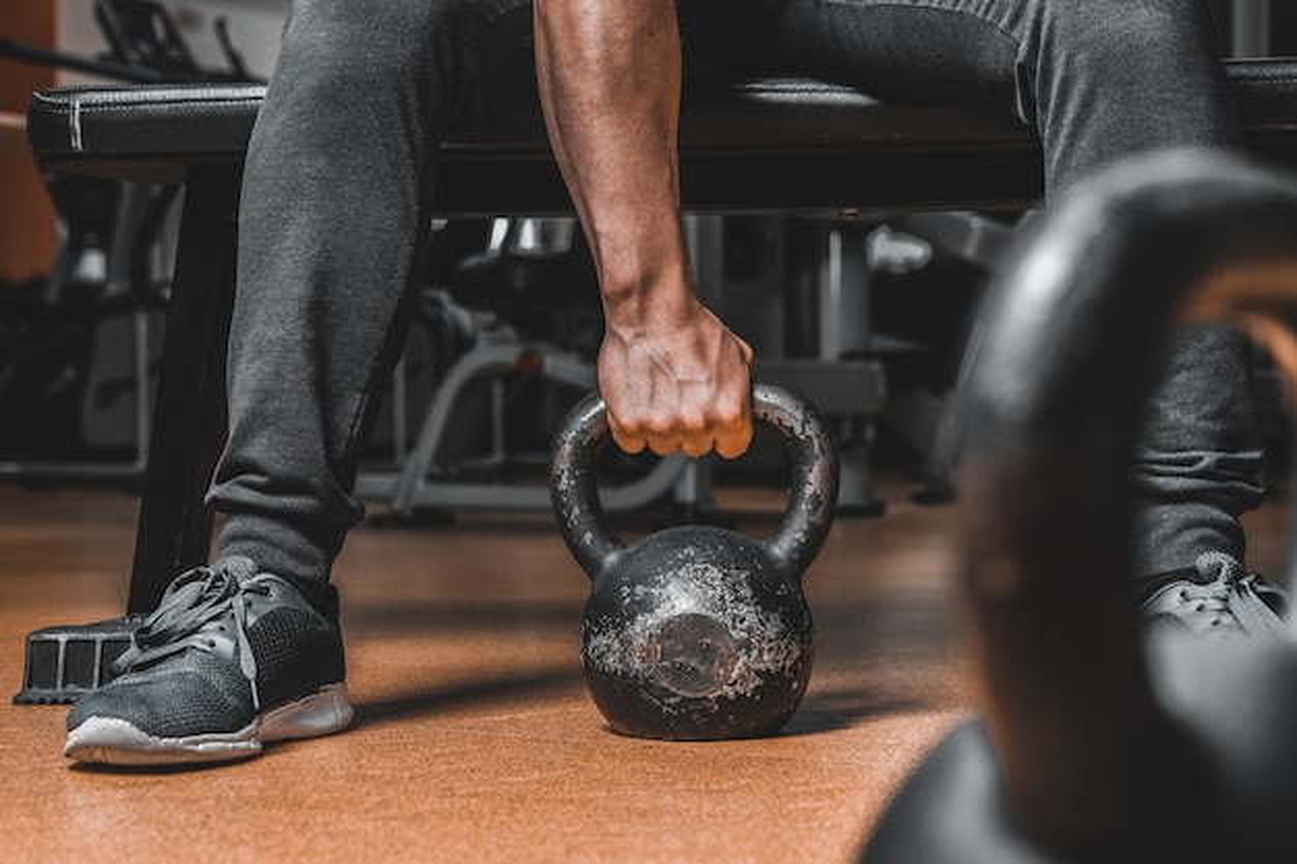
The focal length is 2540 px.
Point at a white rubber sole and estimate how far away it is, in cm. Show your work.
Position in the image: (216, 744)
Edges: (65, 755), (353, 713)
Apparent size = sqrt((353 - 65)^2 + (755 - 713)^2) = 291 px
True size: about 16.7 cm
Distance from the camera = focal length * true size / apparent size = 2540 * 16.7 / 291 = 145.8 cm
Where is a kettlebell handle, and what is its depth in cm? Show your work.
Position in the image: (767, 413)
Edges: (550, 487), (836, 477)
Apparent size = sqrt((836 - 550)^2 + (487 - 477)^2) = 286 px
True size: about 17.4 cm
Distance from the camera = focal length * true size / apparent size = 2540 * 17.4 / 286 = 154.5 cm
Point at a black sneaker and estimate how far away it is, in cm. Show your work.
Position in the image: (220, 674)
Edges: (65, 746), (336, 622)
Apparent size = sqrt((336 - 65)^2 + (746 - 622)^2) = 298 px
True size: about 17.6 cm
Distance from the camera = focal length * true size / apparent size = 2540 * 17.6 / 298 = 150.0 cm
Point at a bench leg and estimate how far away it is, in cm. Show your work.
Position in the image: (189, 392)
Edges: (148, 612), (218, 168)
Apparent size = sqrt((218 - 148)^2 + (612 - 168)^2) = 449 px
True size: about 32.3 cm
Distance from the camera = focal length * true size / apparent size = 2540 * 32.3 / 449 = 182.7 cm
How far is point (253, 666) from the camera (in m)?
1.50
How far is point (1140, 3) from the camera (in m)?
1.54
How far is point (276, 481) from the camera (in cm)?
153.3
